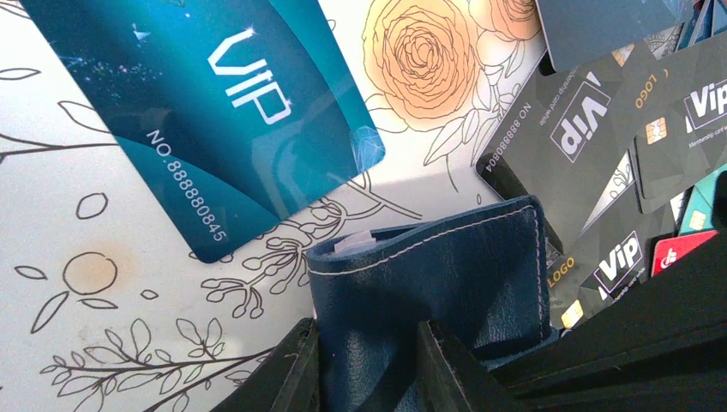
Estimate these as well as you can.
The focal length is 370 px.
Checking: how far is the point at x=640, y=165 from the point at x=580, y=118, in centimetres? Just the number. 4.4
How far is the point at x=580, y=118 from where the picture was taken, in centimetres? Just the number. 13.0
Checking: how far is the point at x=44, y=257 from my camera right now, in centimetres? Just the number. 7.2
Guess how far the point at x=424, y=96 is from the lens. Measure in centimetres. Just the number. 10.5
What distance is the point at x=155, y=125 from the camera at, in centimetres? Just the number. 7.7
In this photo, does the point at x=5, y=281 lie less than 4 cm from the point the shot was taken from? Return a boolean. false
